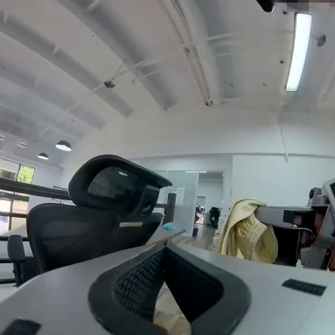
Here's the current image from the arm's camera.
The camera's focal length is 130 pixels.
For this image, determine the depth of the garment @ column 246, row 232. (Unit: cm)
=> 17.9 cm or so.
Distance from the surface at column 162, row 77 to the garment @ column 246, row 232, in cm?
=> Roughly 316.7 cm in a straight line.
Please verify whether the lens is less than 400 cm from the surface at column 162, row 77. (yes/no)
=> Yes
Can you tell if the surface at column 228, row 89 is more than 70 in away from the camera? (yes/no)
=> Yes
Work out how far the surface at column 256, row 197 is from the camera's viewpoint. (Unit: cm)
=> Roughly 209.7 cm.
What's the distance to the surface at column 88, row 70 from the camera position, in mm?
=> Around 2359 mm.
